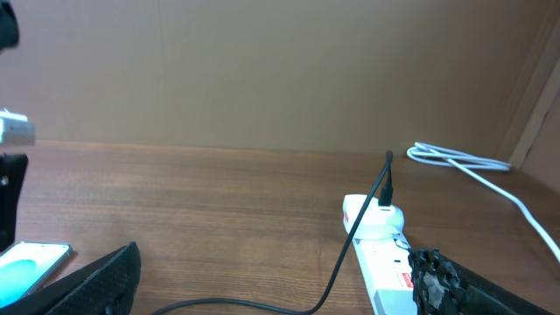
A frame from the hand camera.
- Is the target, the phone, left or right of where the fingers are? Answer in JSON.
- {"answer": "left"}
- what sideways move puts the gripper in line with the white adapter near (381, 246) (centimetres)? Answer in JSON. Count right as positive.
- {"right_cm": 12.5}
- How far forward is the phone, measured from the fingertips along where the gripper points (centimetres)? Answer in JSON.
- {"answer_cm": 16.5}
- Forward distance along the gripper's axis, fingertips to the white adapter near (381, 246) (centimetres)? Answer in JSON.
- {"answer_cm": 19.4}
